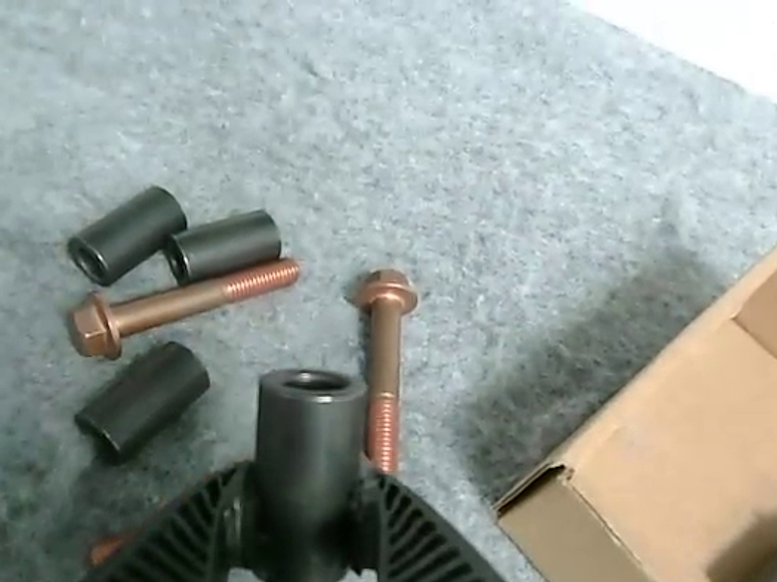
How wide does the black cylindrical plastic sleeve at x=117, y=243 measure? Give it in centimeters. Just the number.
1.7
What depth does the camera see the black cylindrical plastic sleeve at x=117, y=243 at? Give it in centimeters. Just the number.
19.8
